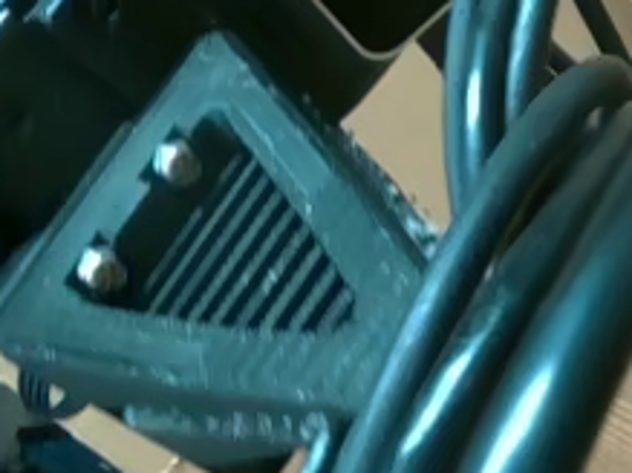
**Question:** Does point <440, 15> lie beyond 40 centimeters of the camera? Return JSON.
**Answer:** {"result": false}

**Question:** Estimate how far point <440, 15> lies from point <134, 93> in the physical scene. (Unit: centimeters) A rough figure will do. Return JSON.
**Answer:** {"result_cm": 6}

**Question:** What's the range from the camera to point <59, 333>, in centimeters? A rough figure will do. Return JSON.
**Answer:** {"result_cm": 15}

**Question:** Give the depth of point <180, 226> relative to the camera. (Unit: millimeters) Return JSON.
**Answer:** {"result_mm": 153}

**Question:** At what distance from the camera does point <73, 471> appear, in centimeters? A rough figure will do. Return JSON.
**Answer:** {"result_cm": 351}

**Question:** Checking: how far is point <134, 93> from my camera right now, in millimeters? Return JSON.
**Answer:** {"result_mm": 163}

